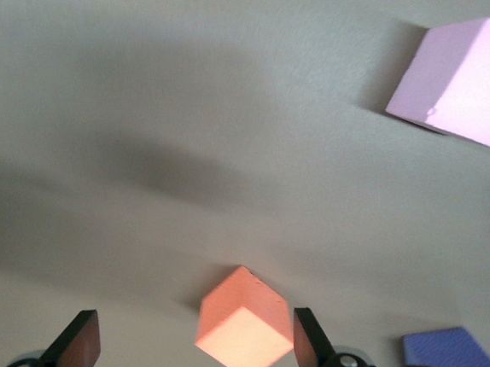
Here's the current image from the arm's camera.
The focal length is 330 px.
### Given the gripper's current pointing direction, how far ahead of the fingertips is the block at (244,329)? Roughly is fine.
10 cm

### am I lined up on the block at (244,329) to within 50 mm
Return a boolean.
false

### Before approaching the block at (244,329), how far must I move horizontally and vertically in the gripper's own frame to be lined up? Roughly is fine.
right: 3 cm / down: 6 cm

